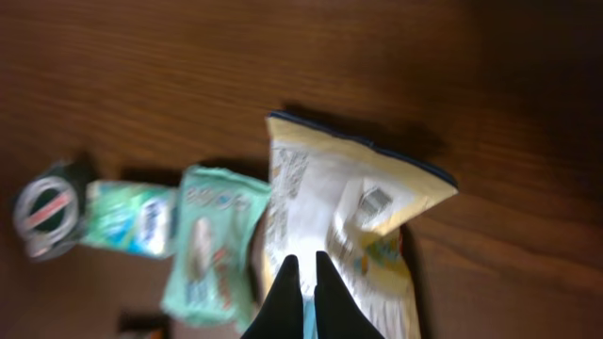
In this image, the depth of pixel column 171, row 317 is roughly 10 in.
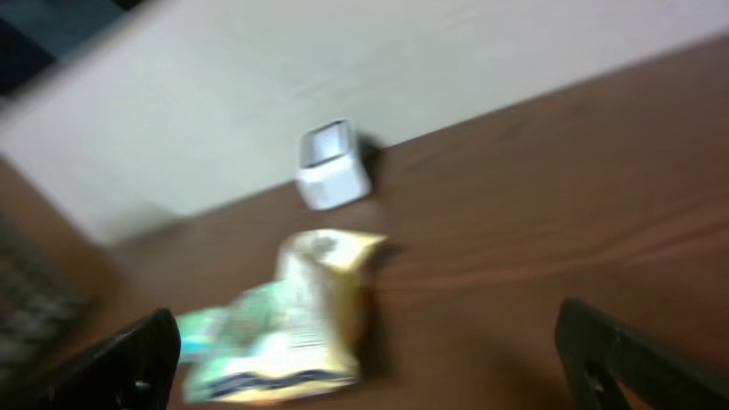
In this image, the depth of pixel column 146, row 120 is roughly 28 in.
